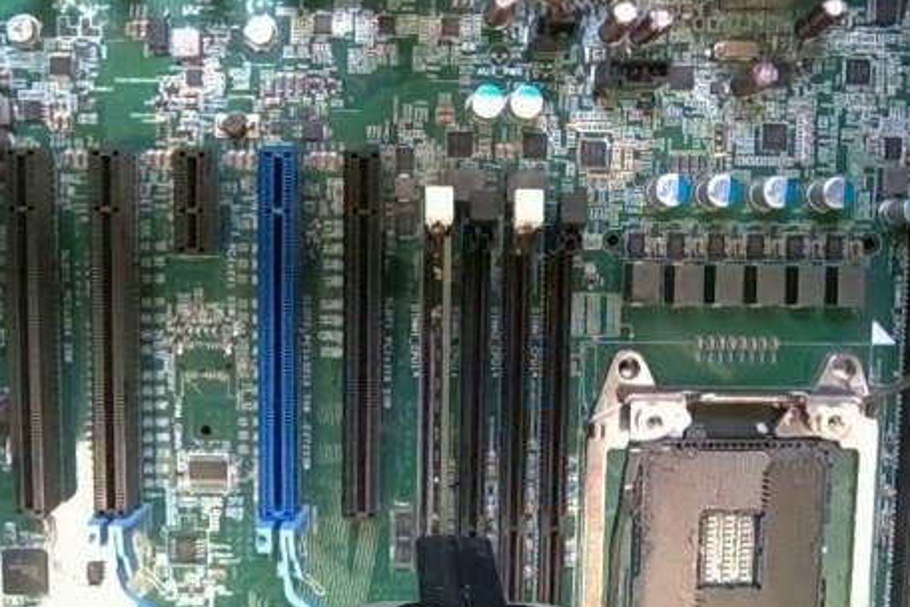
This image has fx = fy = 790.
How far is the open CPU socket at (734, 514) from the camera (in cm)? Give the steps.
Physical size ≈ 7.6 cm
Endpoints: (585, 508), (872, 521)
Apparent size = √((872 - 585)² + (521 - 508)²) = 287 px
Depth = focal length · physical size / apparent size = 790 · 7.6 / 287 = 20.9 cm
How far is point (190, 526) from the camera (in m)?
0.202
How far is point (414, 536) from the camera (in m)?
0.203
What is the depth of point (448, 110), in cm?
19.6
